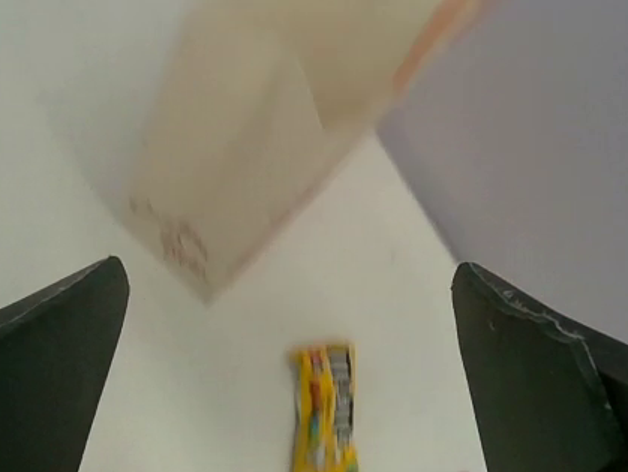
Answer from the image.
the surface at (20, 189) vs the surface at (394, 69), which is further away
Reply in plain English.
My answer is the surface at (20, 189).
Verify: the surface at (574, 161) has smaller depth from the camera than the surface at (361, 238).
yes
Work out how much farther the surface at (78, 150) lies from the camera than the surface at (559, 438) does. Reply in plain English.
by 43 centimeters
The surface at (394, 373) is how far from the camera? Reply in plain English.
Looks like 57 centimeters.
What is the true 3D distance from the surface at (574, 161) to the surface at (78, 150)? Reply in plain English.
roughly 43 centimeters
Give an estimate of the distance between the surface at (394, 373) and the surface at (394, 69). Reply in plain English.
That's roughly 33 centimeters.
